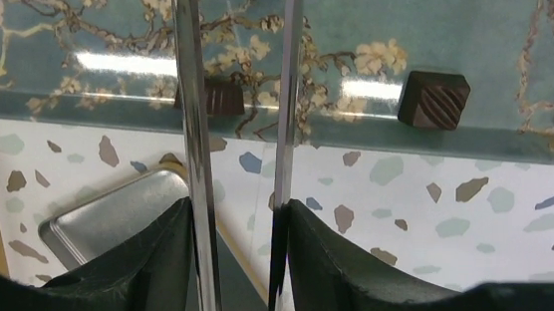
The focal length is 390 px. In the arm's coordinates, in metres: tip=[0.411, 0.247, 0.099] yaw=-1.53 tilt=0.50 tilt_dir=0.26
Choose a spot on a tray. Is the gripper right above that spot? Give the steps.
Tray: pixel (43, 13)
Where the gripper would land: (258, 137)
Error right in the image: about -0.113 m
Error up in the image: about 0.069 m
Image right, in the arm's axes = (cos(yaw), sin(yaw)) = (cos(-1.53), sin(-1.53)) = (0.041, -0.999)
Image up, in the arm's axes = (-sin(yaw), cos(yaw)) = (0.999, 0.041)
Move = error right * image right + error up * image up = -0.113 * (0.041, -0.999) + 0.069 * (0.999, 0.041) = (0.064, 0.116) m
Target = tip + move = (0.411, 0.247) + (0.064, 0.116) = (0.475, 0.363) m
Distance to move = sqrt(0.064^2 + 0.116^2) = 0.132 m
Lined up (within 0.02 m)? 0.132 >= 0.02, so no
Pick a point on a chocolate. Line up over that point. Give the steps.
Chocolate: pixel (435, 96)
Where the gripper would land: (258, 137)
Error right in the image: about 0.085 m
Error up in the image: about 0.032 m
Image right, in the arm's axes = (cos(yaw), sin(yaw)) = (cos(-1.53), sin(-1.53)) = (0.041, -0.999)
Image up, in the arm's axes = (-sin(yaw), cos(yaw)) = (0.999, 0.041)
Move = error right * image right + error up * image up = 0.085 * (0.041, -0.999) + 0.032 * (0.999, 0.041) = (0.035, -0.084) m
Target = tip + move = (0.411, 0.247) + (0.035, -0.084) = (0.446, 0.163) m
Distance to move = sqrt(0.035^2 + (-0.084)^2) = 0.091 m
Lined up already (within 0.02 m)? 0.091 >= 0.02, so no
